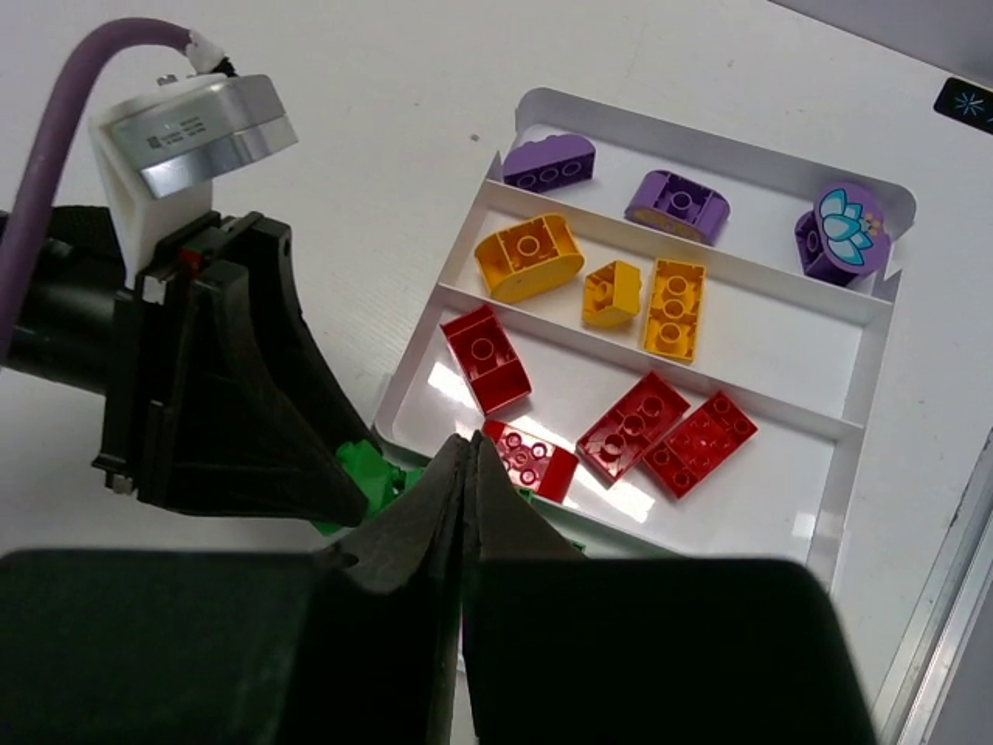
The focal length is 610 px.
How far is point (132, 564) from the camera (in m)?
0.03
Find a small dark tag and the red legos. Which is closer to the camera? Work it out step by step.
Small dark tag: at (970, 101), depth ~ 43.0 cm
Red legos: at (636, 427), depth ~ 36.0 cm
Compare the depths: 36.0 < 43.0
Closer to the camera: red legos
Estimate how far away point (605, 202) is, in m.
0.42
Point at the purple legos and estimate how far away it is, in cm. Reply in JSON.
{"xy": [683, 197], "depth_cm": 40.1}
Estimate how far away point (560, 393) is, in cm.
38.6
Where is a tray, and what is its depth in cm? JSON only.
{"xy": [776, 334], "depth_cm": 38.7}
